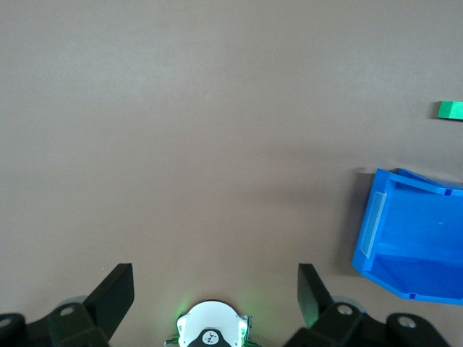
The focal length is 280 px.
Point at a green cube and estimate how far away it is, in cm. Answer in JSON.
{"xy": [451, 109], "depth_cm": 57.7}
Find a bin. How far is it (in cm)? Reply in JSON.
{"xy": [372, 230], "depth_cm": 61.1}
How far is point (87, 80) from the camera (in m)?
0.606
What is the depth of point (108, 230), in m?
0.688
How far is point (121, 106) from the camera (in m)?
0.618
